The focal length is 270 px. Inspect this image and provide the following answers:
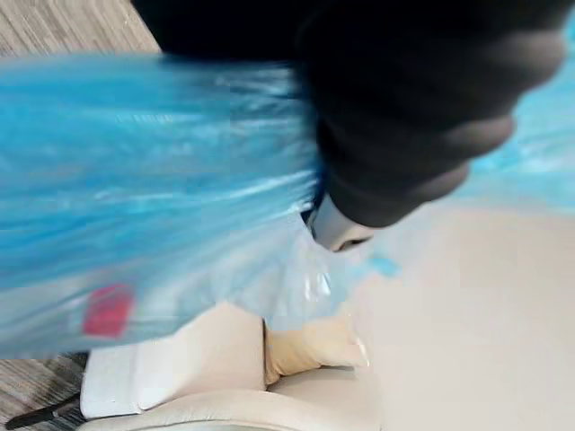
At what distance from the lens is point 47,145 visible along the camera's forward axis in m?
0.067

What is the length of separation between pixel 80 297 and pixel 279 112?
0.382ft

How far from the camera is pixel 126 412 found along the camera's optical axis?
498 mm

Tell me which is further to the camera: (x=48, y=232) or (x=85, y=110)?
(x=48, y=232)

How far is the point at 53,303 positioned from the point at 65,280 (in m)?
0.017

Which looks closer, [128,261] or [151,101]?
[151,101]

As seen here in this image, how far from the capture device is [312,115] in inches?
2.85

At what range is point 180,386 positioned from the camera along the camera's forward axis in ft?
1.713

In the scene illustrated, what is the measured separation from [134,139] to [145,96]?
0.035ft

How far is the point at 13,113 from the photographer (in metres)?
0.063

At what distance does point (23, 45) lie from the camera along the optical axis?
80.0cm

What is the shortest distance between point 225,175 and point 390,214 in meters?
0.047

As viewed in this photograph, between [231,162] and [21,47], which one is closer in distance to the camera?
[231,162]

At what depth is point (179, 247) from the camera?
4.09 inches

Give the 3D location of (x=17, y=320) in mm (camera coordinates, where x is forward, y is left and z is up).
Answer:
(116, 121, -42)

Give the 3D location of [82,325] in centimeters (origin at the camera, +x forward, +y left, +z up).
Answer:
(12.6, 10.0, -4.8)

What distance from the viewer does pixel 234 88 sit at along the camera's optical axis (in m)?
0.066

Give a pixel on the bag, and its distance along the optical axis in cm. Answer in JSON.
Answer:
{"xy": [135, 179], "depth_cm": 7.2}
